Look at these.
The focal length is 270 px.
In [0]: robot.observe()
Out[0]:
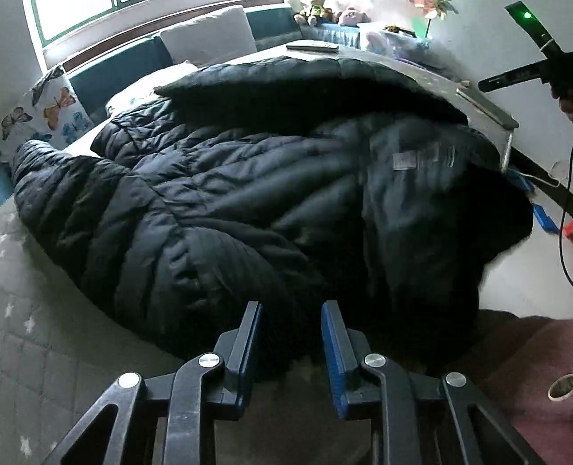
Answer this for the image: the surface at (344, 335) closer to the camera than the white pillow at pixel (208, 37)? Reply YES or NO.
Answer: YES.
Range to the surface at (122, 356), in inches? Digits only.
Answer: 8
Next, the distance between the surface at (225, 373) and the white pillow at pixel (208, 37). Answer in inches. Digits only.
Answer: 81
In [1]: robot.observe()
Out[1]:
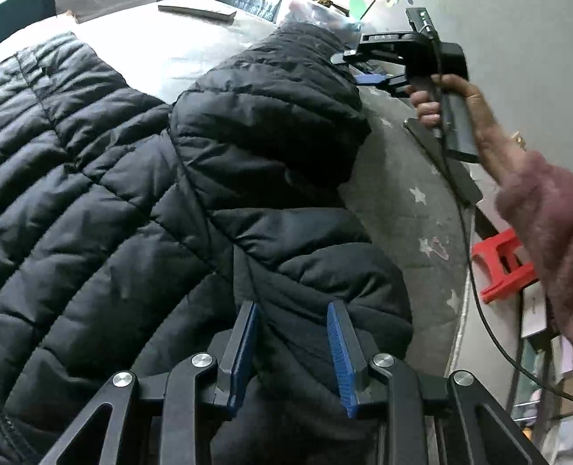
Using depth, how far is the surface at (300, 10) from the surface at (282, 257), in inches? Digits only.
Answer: 60
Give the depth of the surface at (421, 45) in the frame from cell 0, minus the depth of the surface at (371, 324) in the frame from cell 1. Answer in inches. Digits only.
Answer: 48
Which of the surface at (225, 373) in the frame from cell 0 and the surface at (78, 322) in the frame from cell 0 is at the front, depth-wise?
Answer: surface at (225, 373) in the frame from cell 0
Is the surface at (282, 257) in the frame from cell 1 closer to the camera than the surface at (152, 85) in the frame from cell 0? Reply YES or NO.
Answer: YES.
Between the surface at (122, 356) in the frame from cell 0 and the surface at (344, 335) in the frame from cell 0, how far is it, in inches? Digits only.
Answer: 9
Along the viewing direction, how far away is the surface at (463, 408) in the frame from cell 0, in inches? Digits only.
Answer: 2
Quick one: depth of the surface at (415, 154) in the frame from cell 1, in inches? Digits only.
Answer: 15
